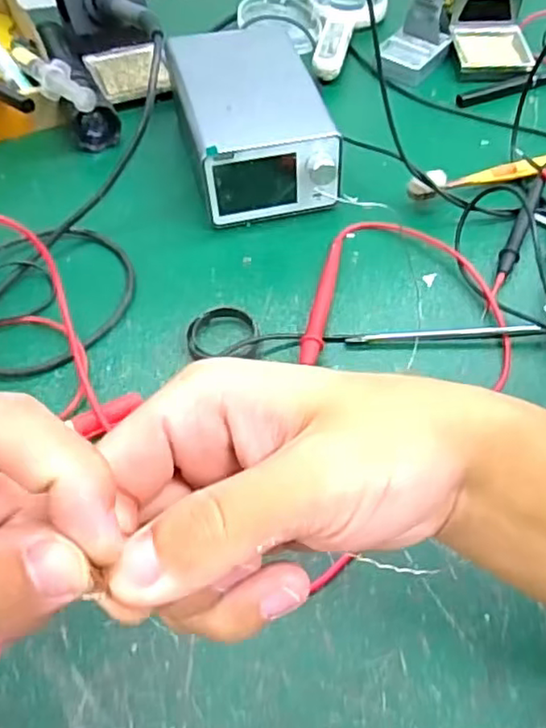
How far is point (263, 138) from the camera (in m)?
0.460
